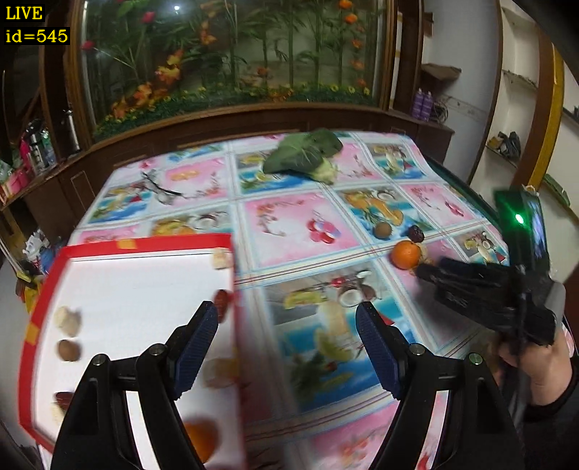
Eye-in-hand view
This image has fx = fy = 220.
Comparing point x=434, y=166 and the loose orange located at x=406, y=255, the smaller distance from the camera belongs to the loose orange located at x=406, y=255.
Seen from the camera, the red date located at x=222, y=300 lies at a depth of 0.178 m.
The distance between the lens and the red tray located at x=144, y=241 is 0.207 m.
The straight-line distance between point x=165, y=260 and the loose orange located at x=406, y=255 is 0.256 m.
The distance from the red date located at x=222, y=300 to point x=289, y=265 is 0.079 m.
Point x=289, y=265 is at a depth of 0.227 m.
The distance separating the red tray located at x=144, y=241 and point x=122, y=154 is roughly 1.055 m.
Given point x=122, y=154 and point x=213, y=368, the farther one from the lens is point x=122, y=154.
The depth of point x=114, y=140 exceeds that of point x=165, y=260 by 0.559 m.
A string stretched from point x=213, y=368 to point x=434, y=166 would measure 0.597 m.
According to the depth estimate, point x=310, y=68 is 0.913 m from the camera.
